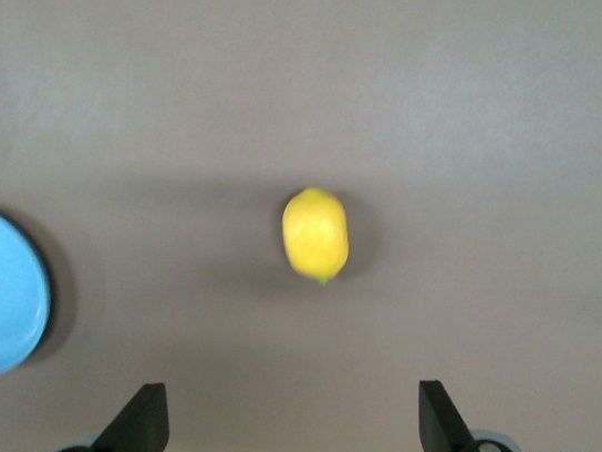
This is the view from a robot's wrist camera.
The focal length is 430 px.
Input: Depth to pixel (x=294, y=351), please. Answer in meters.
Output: About 0.45 meters from the camera.
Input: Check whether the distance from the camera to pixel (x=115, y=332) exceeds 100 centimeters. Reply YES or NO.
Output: NO.
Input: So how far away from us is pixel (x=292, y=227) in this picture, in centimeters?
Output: 38 centimeters or so.
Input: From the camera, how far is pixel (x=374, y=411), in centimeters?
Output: 45 centimeters from the camera.
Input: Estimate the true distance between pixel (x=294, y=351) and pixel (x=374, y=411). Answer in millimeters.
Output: I'd say 106 millimeters.
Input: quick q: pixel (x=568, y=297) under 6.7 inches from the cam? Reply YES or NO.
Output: NO.
